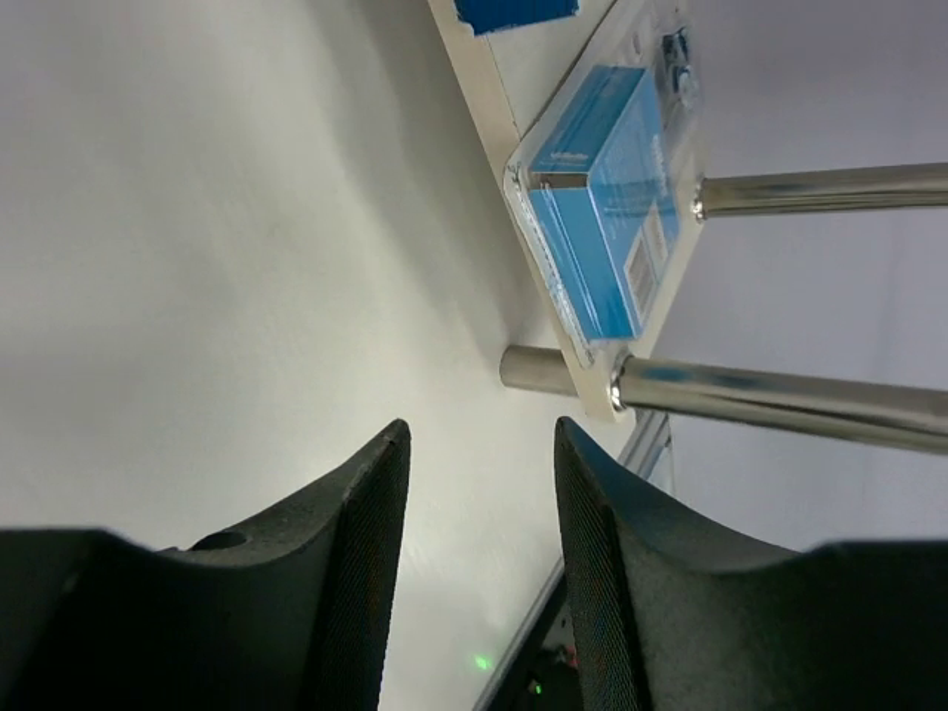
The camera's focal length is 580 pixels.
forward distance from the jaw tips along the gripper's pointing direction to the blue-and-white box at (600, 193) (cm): 8.6
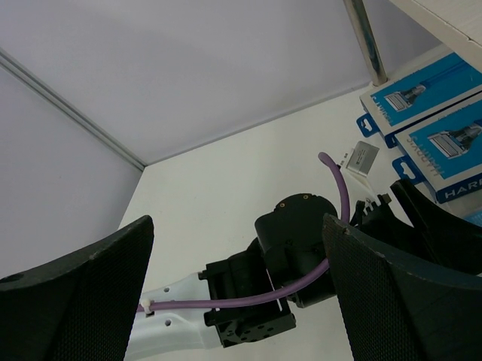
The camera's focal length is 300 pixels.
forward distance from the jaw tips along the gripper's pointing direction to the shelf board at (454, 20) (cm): 8.0
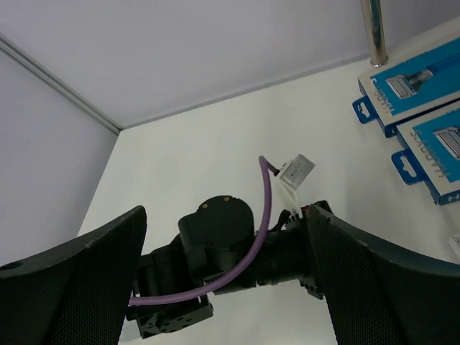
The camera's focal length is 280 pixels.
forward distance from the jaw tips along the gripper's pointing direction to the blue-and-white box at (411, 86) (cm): 27.1
